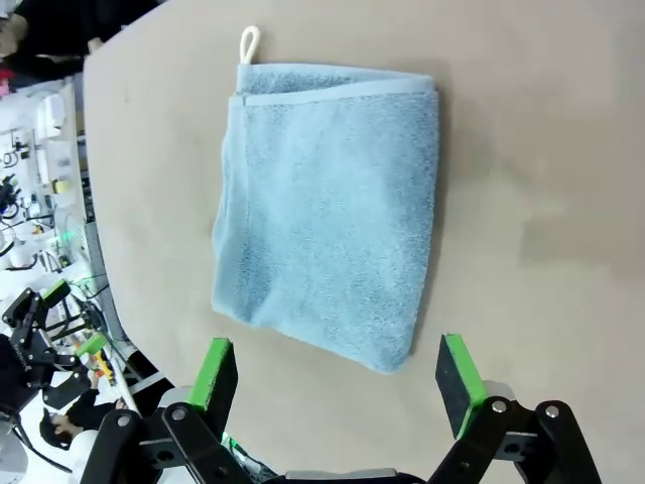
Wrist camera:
Operator: What's farther from the viewpoint: the point at <398, 465> or the point at <339, 246>?
Robot: The point at <398, 465>
Operator: What's farther from the viewpoint: the point at <547, 31> or the point at <263, 203>?
Robot: The point at <263, 203>
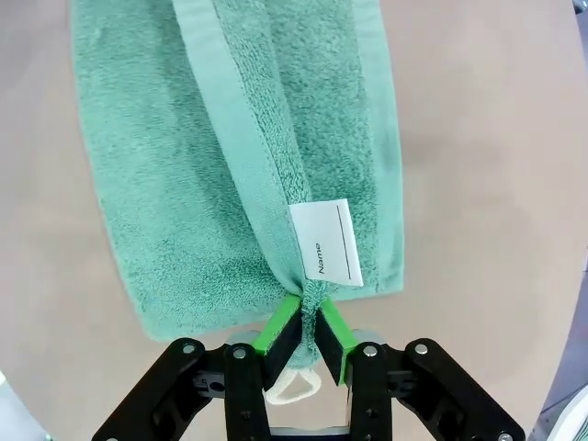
Operator: What's farther from the viewpoint: the point at <35, 401> or the point at <90, 297>?
Robot: The point at <35, 401>
Operator: What's farther from the viewpoint: the point at <360, 136> or the point at <81, 412>?
Robot: The point at <81, 412>
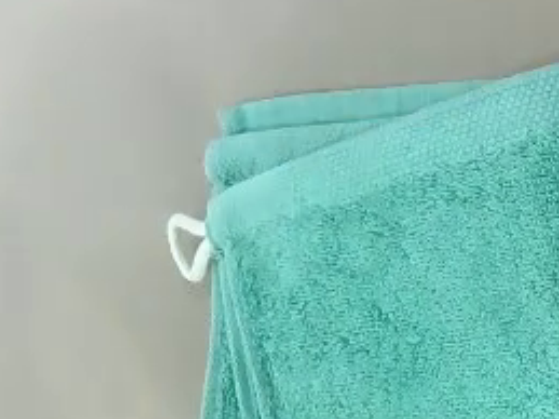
Operator: What's farther from the viewpoint: the point at <337, 134> or the point at <206, 98>?
Robot: The point at <206, 98>
Operator: What's farther from the viewpoint: the point at <14, 236> or the point at <298, 366>?
Robot: The point at <14, 236>
